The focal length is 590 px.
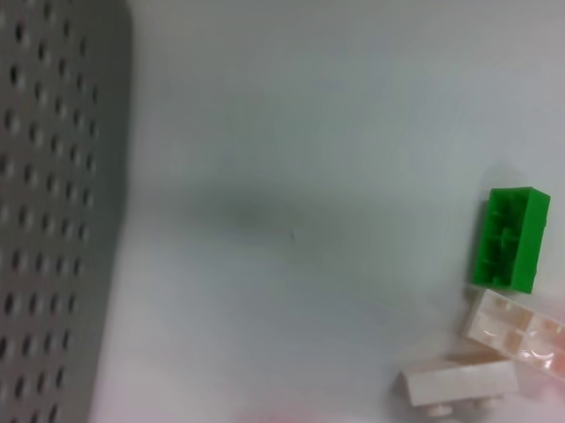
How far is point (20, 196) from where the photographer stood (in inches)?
5.39

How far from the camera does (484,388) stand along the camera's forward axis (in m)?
0.179

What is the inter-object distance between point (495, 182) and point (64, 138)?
0.133m

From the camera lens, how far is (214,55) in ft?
0.690

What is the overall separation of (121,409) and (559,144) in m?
0.168

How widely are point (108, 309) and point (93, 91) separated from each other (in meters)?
0.073

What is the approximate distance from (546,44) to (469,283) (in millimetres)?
84

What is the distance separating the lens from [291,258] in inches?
7.80

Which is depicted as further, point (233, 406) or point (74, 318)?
point (233, 406)

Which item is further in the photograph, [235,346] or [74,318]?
[235,346]

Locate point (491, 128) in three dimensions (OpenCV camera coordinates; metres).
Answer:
(0.069, -0.027, 0.197)

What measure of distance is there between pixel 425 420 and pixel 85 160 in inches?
5.14

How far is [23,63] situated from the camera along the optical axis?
135mm

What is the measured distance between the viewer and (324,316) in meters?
0.195

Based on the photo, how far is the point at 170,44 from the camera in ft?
0.697

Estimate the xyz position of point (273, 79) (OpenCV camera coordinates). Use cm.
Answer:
(-0.3, -4.6, 20.7)

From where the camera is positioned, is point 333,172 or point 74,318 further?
point 333,172

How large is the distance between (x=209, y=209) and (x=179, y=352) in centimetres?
4.9

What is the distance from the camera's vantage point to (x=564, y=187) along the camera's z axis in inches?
7.55

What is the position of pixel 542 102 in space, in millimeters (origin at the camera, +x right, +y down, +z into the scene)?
(85, -36, 196)

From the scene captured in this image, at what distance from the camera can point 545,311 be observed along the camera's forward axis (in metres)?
0.188
